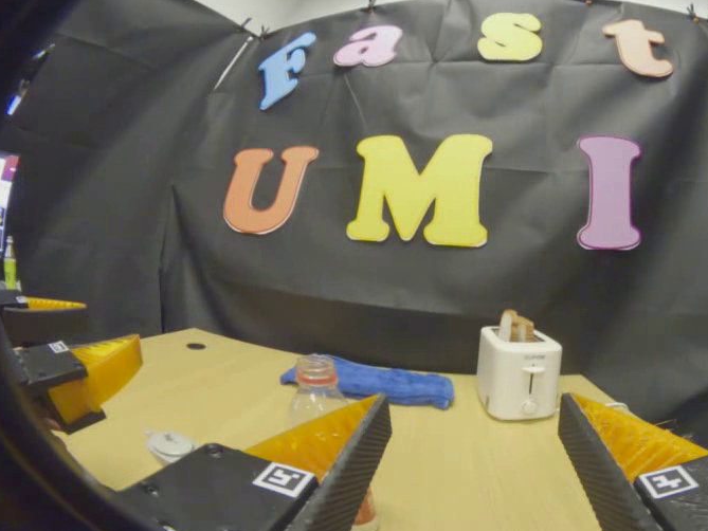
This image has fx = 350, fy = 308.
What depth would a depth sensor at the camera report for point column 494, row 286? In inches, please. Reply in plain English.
Looking through the camera, point column 494, row 286 is about 27.4 inches away.
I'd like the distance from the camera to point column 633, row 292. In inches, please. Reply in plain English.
The distance from the camera to point column 633, row 292 comes out to 21.3 inches.
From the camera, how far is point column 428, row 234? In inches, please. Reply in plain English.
Point column 428, row 234 is at a depth of 30.4 inches.
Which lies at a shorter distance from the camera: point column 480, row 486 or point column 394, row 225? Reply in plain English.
Out of point column 480, row 486 and point column 394, row 225, closest to the camera is point column 480, row 486.
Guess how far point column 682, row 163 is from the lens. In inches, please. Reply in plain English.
Judging by eye, point column 682, row 163 is 18.4 inches from the camera.
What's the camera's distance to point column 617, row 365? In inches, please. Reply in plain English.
The range from the camera to point column 617, row 365 is 22.2 inches.
